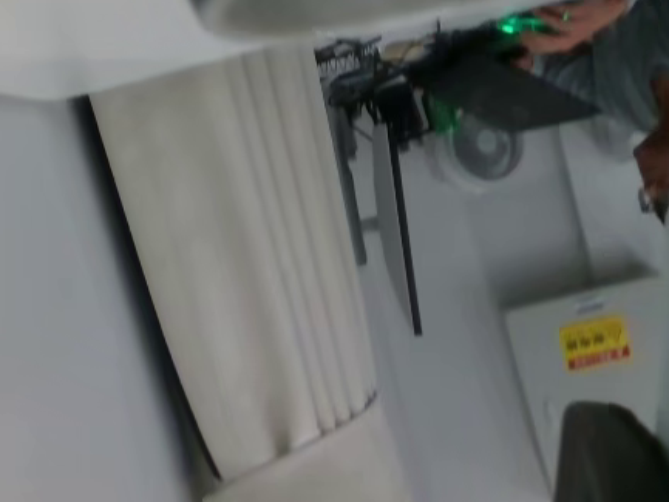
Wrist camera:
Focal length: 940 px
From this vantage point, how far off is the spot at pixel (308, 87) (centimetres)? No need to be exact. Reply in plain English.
The spot at pixel (308, 87) lies at roughly 80 cm from the camera.
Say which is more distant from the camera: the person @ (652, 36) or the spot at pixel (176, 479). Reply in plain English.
Between the person @ (652, 36) and the spot at pixel (176, 479), the one lying at greater depth is the person @ (652, 36).
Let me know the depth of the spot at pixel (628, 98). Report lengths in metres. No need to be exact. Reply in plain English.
From the lens, the spot at pixel (628, 98) is about 1.95 m away.
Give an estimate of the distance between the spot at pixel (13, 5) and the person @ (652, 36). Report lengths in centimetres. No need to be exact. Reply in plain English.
The distance separating the spot at pixel (13, 5) and the person @ (652, 36) is roughly 164 cm.
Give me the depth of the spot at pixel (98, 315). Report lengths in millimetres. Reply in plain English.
From the lens, the spot at pixel (98, 315) is about 694 mm away.
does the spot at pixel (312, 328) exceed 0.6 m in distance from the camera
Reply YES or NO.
YES.
